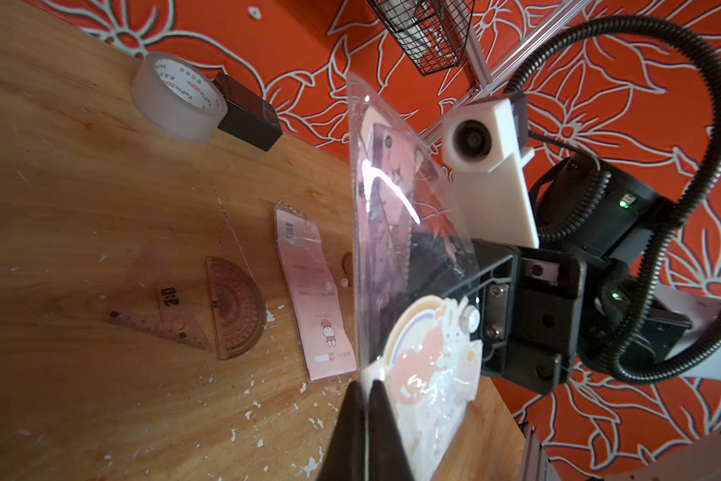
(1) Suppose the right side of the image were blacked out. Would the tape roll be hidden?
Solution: no
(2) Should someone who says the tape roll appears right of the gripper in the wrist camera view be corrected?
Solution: yes
